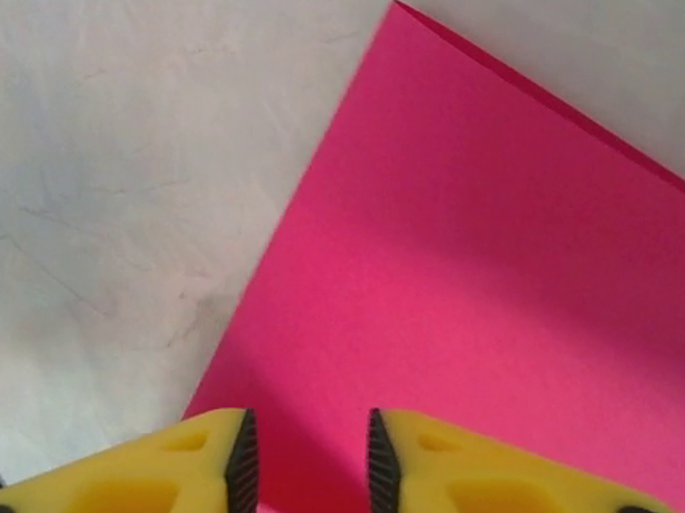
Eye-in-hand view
Give the horizontal offset in the image from the fingertips to the pink paper sheet at (479,262).
right by 1.3 in
Range to the pink paper sheet at (479,262)?
approximately 4.7 in
Vertically, in the gripper's view, how far is the pink paper sheet at (479,262) from the jaws' center line?
up by 0.4 in
